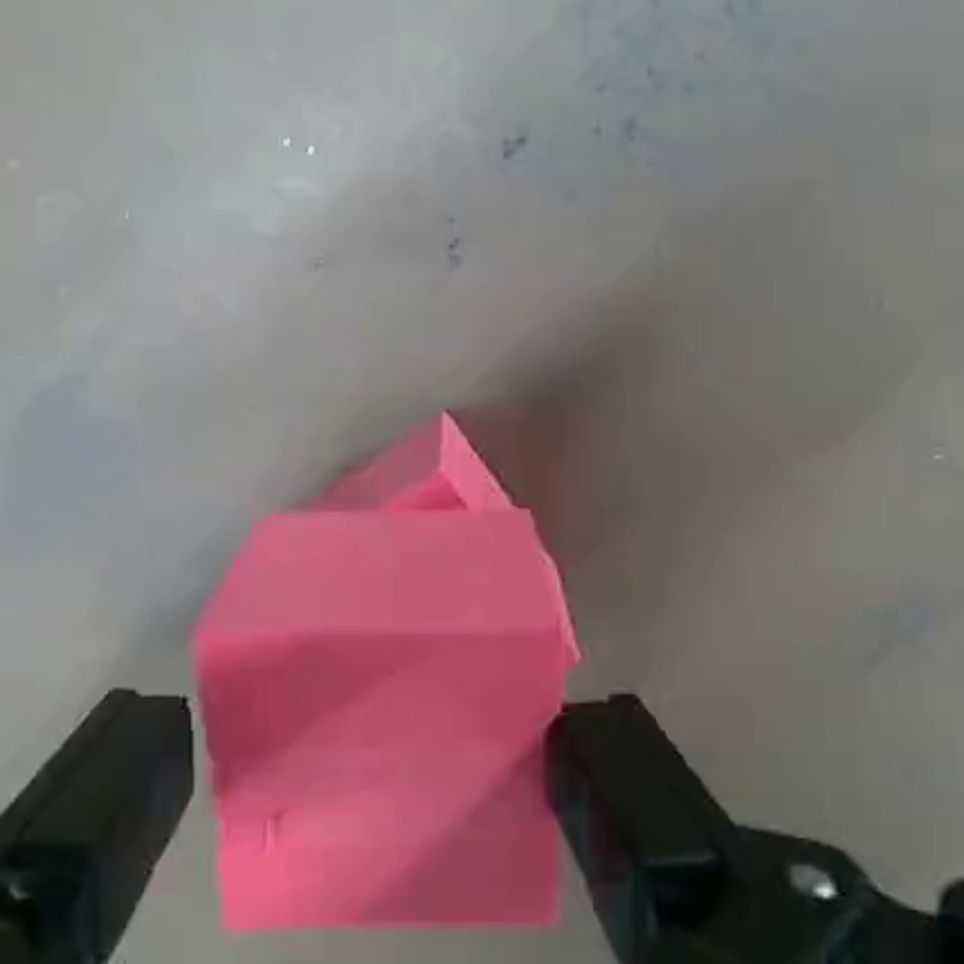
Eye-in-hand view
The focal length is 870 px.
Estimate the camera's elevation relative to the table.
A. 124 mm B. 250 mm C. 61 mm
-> B
